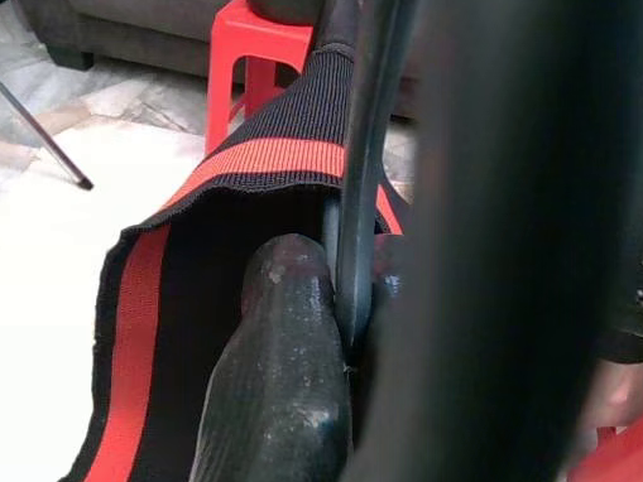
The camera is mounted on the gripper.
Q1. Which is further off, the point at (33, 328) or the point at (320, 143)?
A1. The point at (33, 328).

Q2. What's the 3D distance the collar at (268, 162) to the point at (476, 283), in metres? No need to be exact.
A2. Approximately 0.06 m.

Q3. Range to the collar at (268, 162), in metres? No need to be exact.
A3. Approximately 0.11 m.

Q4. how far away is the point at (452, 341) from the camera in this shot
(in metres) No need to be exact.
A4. Approximately 0.07 m.

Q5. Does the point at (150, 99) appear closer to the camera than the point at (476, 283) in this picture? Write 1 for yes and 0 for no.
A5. 0

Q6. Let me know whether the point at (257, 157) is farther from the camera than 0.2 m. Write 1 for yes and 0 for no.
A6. 0

